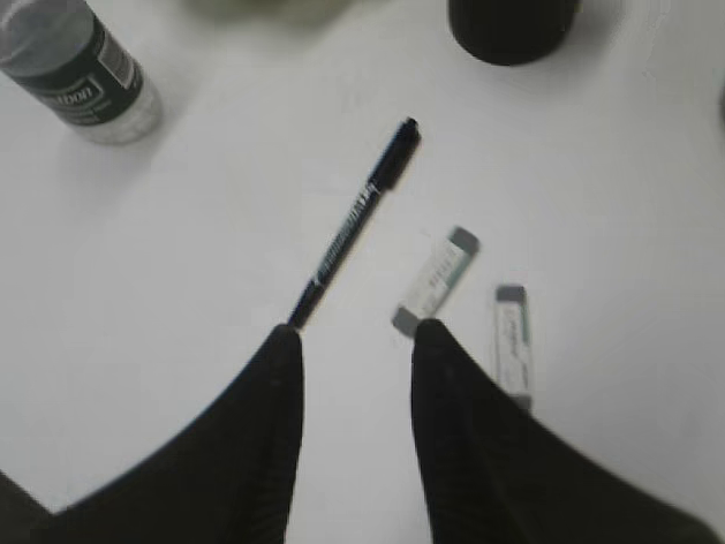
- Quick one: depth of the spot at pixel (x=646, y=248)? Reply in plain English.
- The z-distance from the camera to the spot at pixel (x=646, y=248) is 29.3 centimetres.
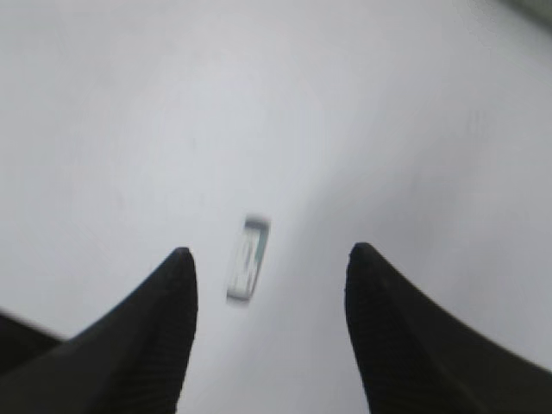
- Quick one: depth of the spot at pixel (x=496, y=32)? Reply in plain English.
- The z-distance from the camera to the spot at pixel (x=496, y=32) is 26.9 centimetres.
